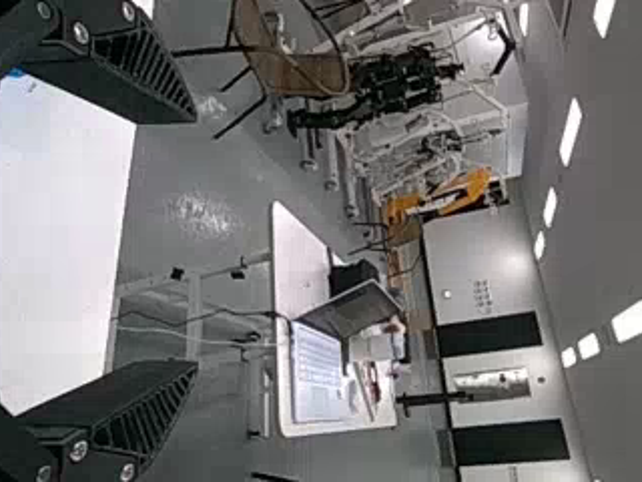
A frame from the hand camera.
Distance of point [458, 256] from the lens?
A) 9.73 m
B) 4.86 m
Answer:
A) 9.73 m
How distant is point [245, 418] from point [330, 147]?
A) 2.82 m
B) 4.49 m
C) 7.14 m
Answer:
A) 2.82 m
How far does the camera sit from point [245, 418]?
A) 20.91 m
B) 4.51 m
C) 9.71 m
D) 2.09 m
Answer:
D) 2.09 m
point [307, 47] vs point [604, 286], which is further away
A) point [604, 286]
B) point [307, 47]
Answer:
A) point [604, 286]
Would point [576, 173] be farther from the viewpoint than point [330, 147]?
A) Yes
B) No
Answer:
A) Yes
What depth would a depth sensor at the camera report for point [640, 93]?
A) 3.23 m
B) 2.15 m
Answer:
A) 3.23 m
